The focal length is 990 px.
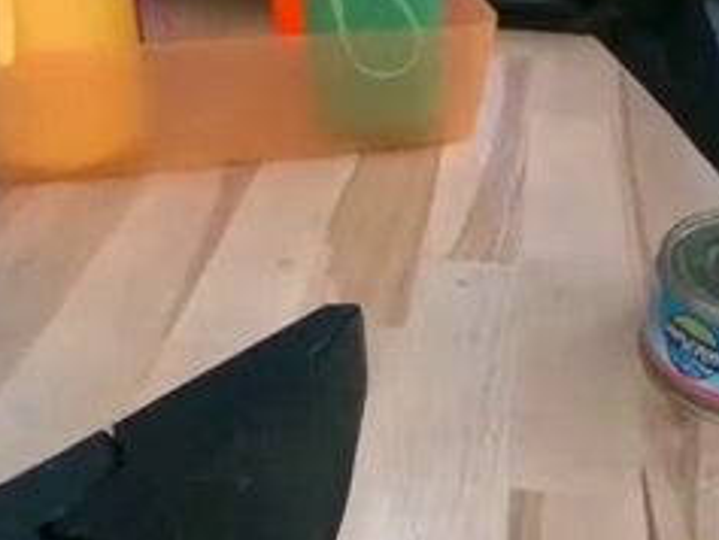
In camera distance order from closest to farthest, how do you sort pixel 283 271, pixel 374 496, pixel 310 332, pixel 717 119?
1. pixel 310 332
2. pixel 717 119
3. pixel 374 496
4. pixel 283 271

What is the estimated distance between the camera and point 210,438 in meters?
0.079

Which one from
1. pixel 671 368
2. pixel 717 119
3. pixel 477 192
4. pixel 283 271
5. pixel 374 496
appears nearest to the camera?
pixel 717 119

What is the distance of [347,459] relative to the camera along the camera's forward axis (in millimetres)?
104

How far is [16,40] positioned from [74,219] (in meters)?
0.082

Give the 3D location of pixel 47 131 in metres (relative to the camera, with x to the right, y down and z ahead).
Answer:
(-0.137, -0.063, 0.477)

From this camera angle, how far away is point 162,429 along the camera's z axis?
3.17 inches

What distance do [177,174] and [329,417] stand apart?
0.416 meters

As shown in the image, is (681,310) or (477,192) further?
(477,192)

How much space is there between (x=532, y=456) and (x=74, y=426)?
0.504ft

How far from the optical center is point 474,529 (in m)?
0.312

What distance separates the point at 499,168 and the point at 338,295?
131mm

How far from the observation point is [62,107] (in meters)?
0.470

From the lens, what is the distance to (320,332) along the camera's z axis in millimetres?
100

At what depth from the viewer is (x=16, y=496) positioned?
7.2 cm

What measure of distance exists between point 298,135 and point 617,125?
0.176 metres

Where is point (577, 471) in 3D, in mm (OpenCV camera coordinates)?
(73, 68, 329)

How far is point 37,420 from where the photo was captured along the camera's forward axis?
1.196 feet

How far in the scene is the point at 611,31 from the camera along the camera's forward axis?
1.016 feet

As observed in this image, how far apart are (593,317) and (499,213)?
8.6 cm

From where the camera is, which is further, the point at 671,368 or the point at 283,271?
the point at 283,271

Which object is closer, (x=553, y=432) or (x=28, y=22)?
(x=553, y=432)

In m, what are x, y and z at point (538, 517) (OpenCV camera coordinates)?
(0.057, 0.078, 0.315)
